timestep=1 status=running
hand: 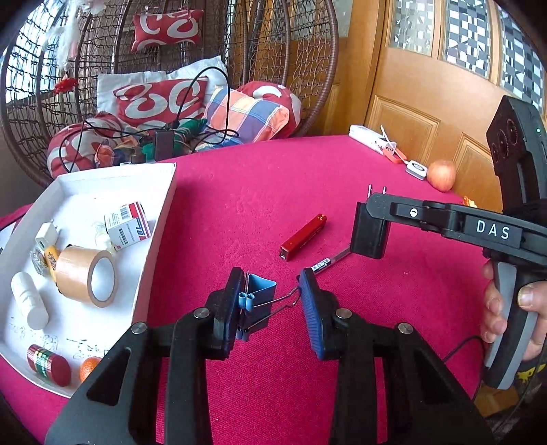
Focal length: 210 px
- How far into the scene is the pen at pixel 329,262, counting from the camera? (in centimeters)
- Approximately 21.1 centimetres
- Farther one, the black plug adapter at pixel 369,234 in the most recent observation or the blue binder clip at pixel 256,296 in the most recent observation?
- The black plug adapter
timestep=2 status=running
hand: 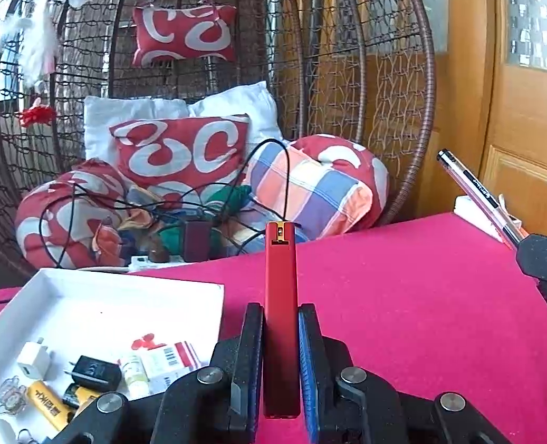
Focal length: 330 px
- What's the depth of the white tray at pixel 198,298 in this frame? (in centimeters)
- Approximately 35.0 centimetres
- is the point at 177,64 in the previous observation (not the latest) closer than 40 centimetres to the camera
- Nope
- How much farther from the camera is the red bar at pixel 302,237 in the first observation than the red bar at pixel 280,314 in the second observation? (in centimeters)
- 11.0 centimetres
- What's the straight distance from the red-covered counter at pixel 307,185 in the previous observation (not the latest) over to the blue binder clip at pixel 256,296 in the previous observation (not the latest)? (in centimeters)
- Approximately 26.8 centimetres
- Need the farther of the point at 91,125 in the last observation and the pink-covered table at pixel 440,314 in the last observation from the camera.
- The point at 91,125 in the last observation
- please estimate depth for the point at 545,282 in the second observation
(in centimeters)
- Approximately 10.5 centimetres
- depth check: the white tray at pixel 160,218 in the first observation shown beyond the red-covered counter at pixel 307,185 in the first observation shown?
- Nope
